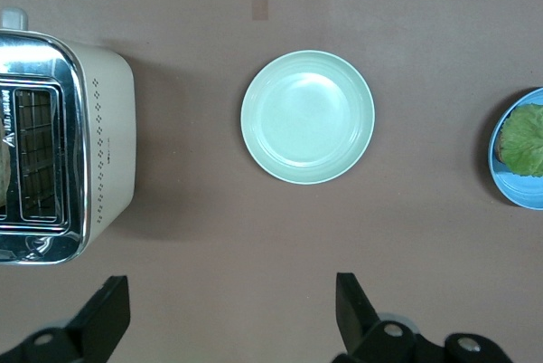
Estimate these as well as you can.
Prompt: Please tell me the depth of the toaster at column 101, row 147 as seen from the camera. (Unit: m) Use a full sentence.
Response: The toaster at column 101, row 147 is at a depth of 0.398 m.

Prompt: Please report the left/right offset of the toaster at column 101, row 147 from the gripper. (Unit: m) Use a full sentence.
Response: The lateral shift required before the jaws line up with the toaster at column 101, row 147 is 0.167 m left.

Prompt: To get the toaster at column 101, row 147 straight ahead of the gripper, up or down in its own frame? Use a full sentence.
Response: To aim directly at the toaster at column 101, row 147, the end effector must shift, in its own frame, up.

